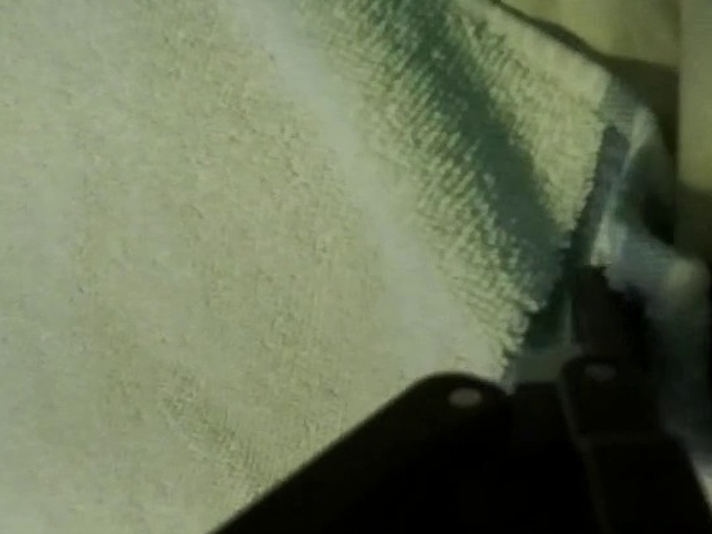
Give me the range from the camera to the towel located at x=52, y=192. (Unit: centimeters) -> about 27.2 cm
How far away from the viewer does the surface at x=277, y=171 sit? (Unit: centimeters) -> about 22.4 cm
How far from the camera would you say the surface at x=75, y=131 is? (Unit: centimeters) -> about 26.2 cm
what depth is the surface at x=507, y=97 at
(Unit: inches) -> about 6.8 in
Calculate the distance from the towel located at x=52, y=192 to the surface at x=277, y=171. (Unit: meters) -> about 0.080 m
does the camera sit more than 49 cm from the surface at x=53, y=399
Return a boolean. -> false
